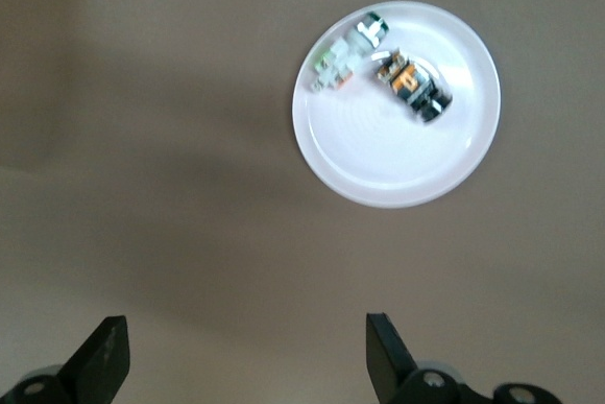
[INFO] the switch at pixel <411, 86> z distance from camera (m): 0.345
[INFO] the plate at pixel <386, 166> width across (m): 0.186
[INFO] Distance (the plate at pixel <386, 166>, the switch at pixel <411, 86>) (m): 0.084
